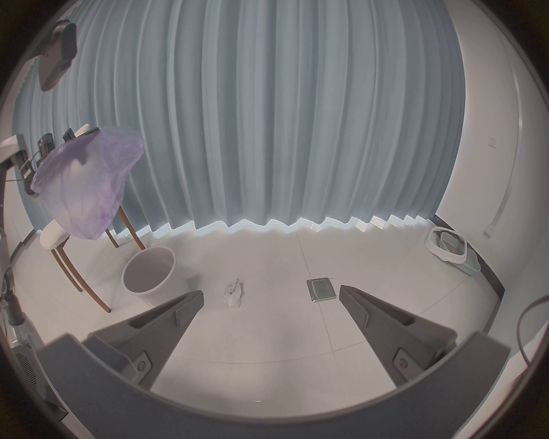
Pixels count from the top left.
1. Which is the closer of the two, point (360, 221) or point (199, 126)?
Point (199, 126) is nearer the lens.
2. Say how far point (199, 126) is from point (187, 344).
Best guess: 98.8 centimetres.
3. Range to point (187, 344)?
40.3 centimetres from the camera.
4. Could you estimate how far point (349, 148) is from the camera?
Depth: 73.3 centimetres.
5. Which is nearer to us in this shot, point (258, 294) or point (344, 345)?
Pretty sure it's point (344, 345).
6. How long would a straight line from point (258, 294) to point (344, 345) be?
Just about 40.7 centimetres.
